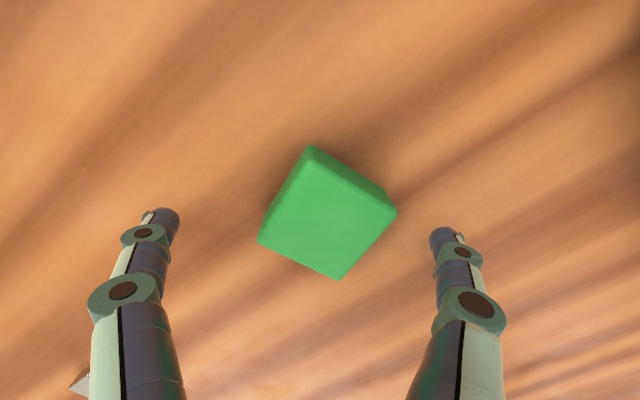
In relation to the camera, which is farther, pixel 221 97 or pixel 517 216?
pixel 517 216

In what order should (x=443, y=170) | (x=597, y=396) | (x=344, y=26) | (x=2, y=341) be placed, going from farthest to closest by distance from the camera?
1. (x=597, y=396)
2. (x=2, y=341)
3. (x=443, y=170)
4. (x=344, y=26)

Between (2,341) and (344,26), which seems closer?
(344,26)

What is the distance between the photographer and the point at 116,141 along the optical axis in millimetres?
88

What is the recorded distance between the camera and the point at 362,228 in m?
0.083

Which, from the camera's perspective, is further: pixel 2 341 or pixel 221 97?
pixel 2 341

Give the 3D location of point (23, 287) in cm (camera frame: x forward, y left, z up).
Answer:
(11.6, 13.5, -4.0)

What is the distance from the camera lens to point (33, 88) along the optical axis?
0.080 meters

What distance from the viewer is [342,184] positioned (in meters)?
0.076

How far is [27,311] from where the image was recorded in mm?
123

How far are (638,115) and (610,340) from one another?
0.135 metres

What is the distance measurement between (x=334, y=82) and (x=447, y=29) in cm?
3.6

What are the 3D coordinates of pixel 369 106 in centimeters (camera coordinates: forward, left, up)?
(8.5, -1.7, 3.1)

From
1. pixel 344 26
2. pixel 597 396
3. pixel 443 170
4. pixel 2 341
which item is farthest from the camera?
pixel 597 396

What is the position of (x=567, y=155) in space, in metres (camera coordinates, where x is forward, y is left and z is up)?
(0.095, -0.092, 0.017)

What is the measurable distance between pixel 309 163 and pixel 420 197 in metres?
0.052

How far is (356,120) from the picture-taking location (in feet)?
0.287

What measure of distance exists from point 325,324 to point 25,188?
13.8cm

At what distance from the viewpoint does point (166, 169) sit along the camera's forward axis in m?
0.093

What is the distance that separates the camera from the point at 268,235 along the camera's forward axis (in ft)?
0.274

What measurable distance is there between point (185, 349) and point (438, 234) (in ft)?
0.470

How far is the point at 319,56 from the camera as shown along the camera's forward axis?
0.258ft

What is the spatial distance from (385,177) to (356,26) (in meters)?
0.050
